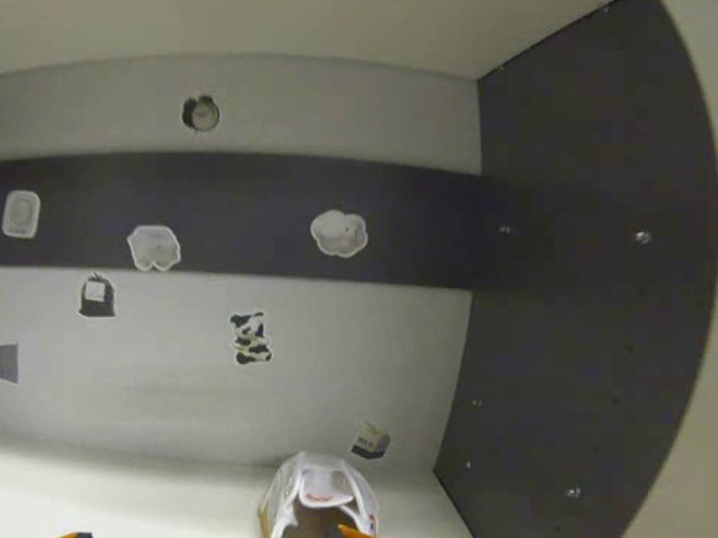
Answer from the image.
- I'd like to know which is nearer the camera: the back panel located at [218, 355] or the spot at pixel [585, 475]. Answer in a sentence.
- The spot at pixel [585, 475] is in front.
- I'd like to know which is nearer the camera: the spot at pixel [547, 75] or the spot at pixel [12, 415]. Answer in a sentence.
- The spot at pixel [547, 75] is in front.
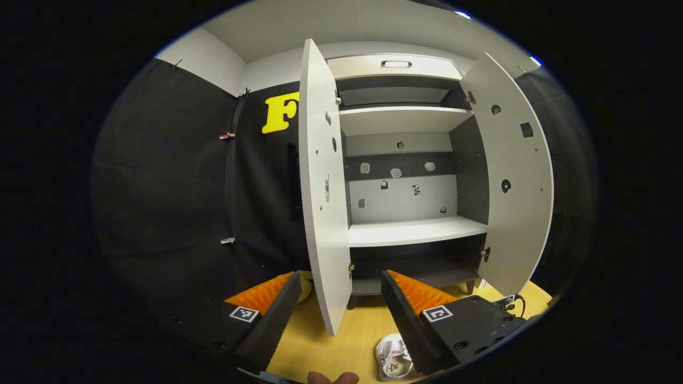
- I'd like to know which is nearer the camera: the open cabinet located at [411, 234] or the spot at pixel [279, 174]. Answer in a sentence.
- The open cabinet located at [411, 234] is in front.
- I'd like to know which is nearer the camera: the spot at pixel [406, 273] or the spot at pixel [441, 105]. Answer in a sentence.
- The spot at pixel [406, 273] is in front.
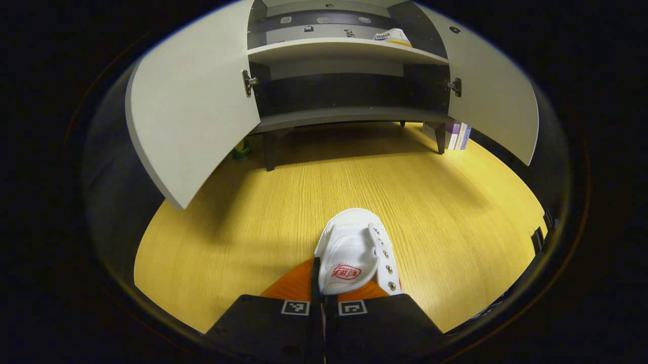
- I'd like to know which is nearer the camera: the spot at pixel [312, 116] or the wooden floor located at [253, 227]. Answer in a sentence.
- The wooden floor located at [253, 227] is in front.
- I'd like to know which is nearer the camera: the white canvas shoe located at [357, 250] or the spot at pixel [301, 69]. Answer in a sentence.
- The white canvas shoe located at [357, 250] is in front.
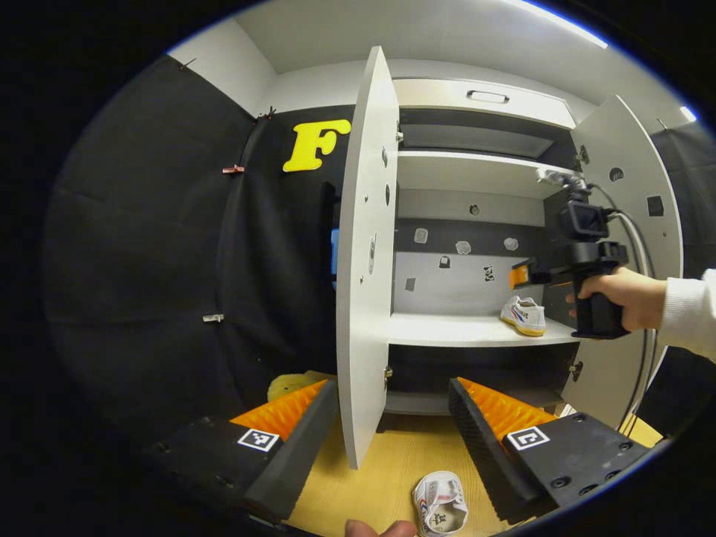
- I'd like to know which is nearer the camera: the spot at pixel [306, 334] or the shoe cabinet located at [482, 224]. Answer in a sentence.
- The shoe cabinet located at [482, 224] is in front.
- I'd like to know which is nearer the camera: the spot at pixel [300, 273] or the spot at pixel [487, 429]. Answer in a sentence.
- The spot at pixel [487, 429] is in front.
